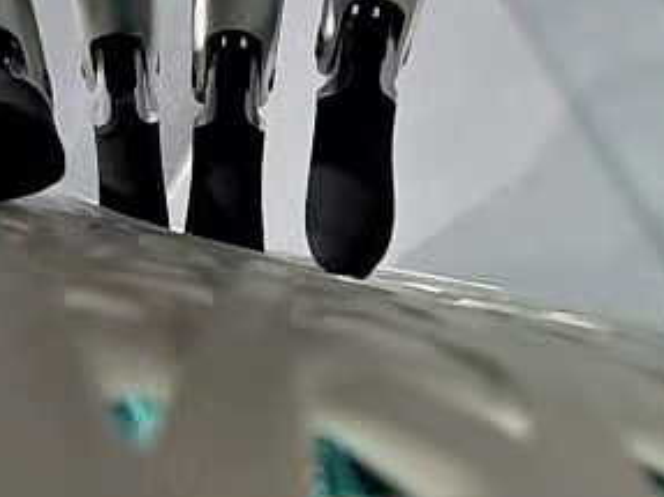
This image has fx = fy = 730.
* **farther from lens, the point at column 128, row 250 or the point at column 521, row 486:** the point at column 128, row 250
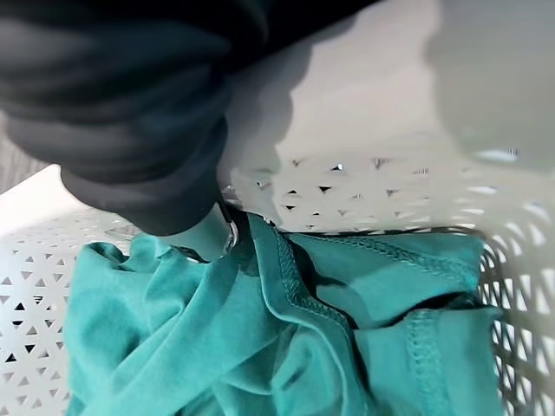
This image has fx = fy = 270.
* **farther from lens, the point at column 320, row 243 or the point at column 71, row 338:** the point at column 71, row 338
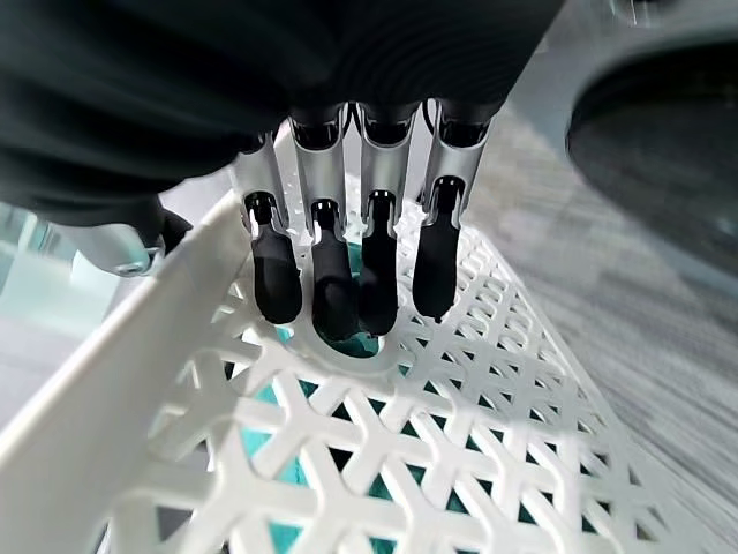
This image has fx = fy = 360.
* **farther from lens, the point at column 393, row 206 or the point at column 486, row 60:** the point at column 393, row 206
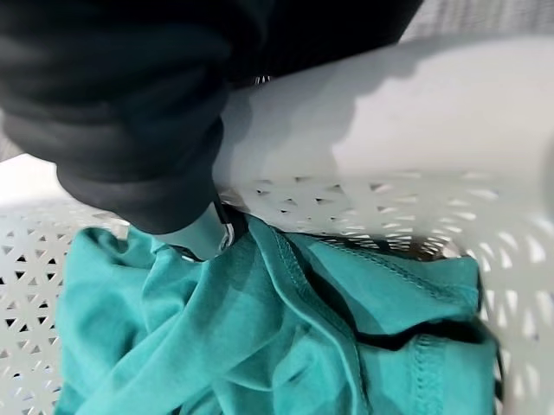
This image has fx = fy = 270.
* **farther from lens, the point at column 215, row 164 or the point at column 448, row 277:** the point at column 448, row 277
